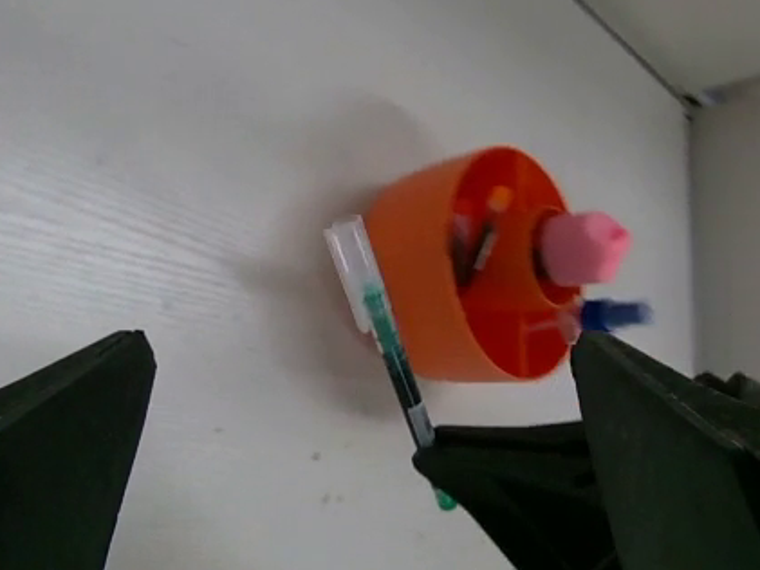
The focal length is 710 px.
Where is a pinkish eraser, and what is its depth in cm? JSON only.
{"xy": [583, 248], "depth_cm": 39.3}
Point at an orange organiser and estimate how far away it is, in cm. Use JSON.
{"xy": [454, 349], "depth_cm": 40.9}
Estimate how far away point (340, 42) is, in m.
0.49
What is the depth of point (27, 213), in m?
0.33
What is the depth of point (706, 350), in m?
0.91
